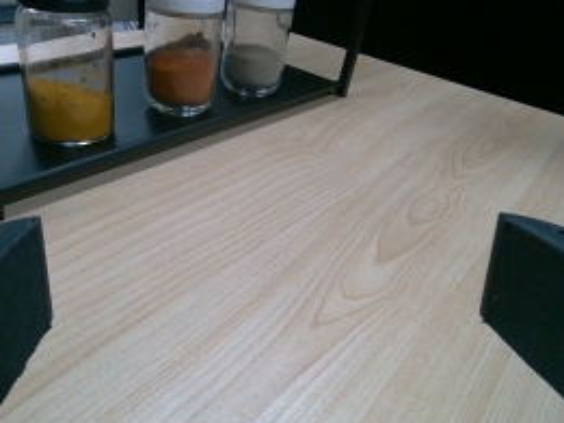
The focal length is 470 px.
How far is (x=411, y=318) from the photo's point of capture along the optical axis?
10.21 inches

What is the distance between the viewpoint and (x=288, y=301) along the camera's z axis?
251mm

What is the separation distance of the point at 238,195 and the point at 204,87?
0.124 m

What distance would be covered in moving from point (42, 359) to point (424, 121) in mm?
442

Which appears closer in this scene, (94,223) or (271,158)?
(94,223)

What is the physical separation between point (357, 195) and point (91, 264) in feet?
0.655

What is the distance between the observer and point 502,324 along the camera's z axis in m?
0.097

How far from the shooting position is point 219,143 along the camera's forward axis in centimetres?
38.8

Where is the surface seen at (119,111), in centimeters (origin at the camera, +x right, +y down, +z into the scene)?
(-13.8, -8.6, 38.4)

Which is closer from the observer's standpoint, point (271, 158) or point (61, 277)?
point (61, 277)

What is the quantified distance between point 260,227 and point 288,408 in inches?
4.95

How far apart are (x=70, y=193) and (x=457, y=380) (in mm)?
245

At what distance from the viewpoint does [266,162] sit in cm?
37.6

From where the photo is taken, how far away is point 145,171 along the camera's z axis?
33.0 cm

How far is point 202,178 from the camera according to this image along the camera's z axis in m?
0.336

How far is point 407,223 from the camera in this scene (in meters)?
0.339

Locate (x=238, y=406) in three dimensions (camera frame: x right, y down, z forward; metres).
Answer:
(-0.018, 0.081, 0.193)

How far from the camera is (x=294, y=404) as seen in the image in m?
0.201

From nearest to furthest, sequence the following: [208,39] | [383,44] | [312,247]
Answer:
[312,247] → [208,39] → [383,44]

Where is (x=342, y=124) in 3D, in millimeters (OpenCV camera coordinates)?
(57, -86, 470)

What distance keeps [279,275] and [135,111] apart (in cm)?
21.4

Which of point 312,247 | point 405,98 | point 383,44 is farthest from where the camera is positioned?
point 383,44

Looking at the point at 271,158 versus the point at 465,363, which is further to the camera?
the point at 271,158
